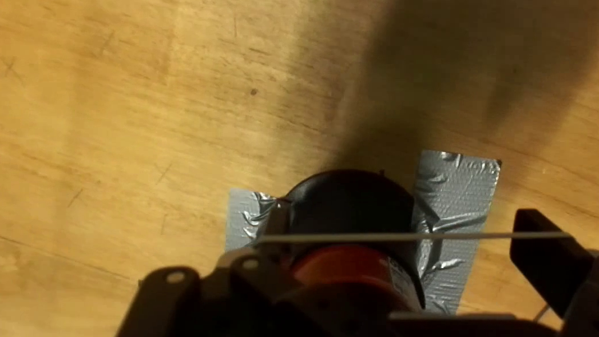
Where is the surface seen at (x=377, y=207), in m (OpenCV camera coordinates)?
(0.047, 0.024, 0.252)

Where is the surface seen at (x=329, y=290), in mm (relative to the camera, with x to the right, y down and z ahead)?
(7, 28, 97)

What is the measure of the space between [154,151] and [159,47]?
68mm

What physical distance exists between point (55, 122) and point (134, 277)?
12.5cm

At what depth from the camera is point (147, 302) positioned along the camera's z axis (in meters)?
0.101

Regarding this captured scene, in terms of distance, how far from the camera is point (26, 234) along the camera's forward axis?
32.5 centimetres

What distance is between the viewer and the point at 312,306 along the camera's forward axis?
9.0 cm

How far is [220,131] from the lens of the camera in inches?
10.65

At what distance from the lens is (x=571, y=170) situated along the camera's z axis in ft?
0.813

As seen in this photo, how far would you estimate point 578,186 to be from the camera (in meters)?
0.251

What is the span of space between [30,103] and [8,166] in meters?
0.054

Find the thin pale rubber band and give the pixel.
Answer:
[391, 237]

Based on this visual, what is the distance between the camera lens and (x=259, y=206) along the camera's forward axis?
28.7cm

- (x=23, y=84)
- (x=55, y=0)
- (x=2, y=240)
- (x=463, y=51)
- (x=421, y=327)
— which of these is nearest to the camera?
(x=421, y=327)

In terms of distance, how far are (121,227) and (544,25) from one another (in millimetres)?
301

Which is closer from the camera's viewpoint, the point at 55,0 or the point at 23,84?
the point at 55,0

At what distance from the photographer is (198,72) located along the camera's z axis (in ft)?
0.847

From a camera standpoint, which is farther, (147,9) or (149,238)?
(149,238)
